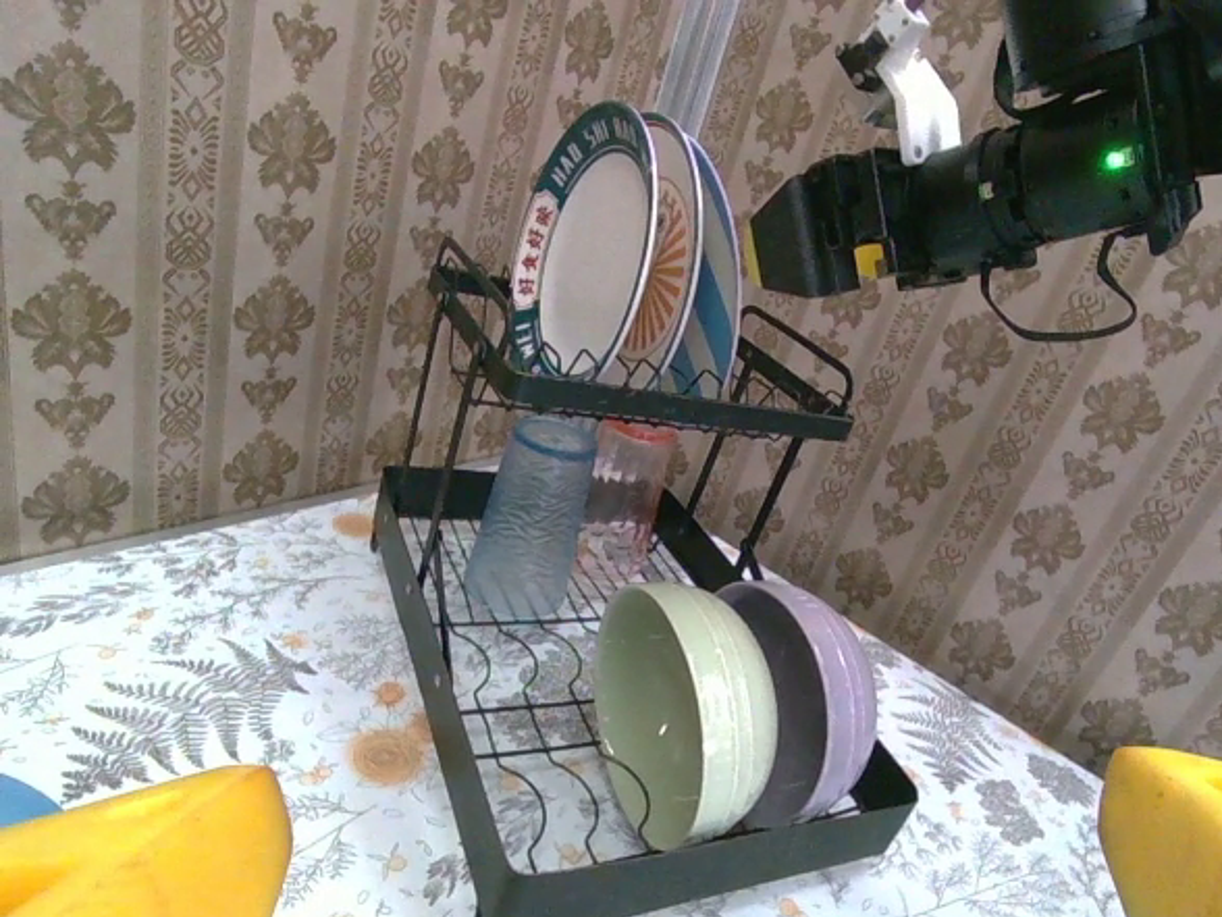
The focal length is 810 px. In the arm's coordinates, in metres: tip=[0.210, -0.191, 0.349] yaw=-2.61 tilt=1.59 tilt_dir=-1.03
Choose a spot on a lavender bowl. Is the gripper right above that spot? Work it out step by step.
Lavender bowl: pixel (819, 666)
Spot straight below the gripper: below the picture
Offset right in the picture ≈ 0.135 m
Offset up in the picture ≈ 0.309 m
Picture right, in the arm's axes = (cos(yaw), sin(yaw)) = (cos(-2.61), sin(-2.61)) = (-0.862, -0.507)
Picture up, in the arm's axes = (-sin(yaw), cos(yaw)) = (0.507, -0.862)
Move = offset right × picture right + offset up × picture up = 0.135 × (-0.862, -0.507) + 0.309 × (0.507, -0.862) = (0.040, -0.335) m
Goal = tip + move = (0.210, -0.191) + (0.040, -0.335) = (0.250, -0.526) m
Distance to move = √(0.040² + (-0.335)²) = 0.337 m
Lined up (within 0.02 m)? 0.337 ≥ 0.02, so no
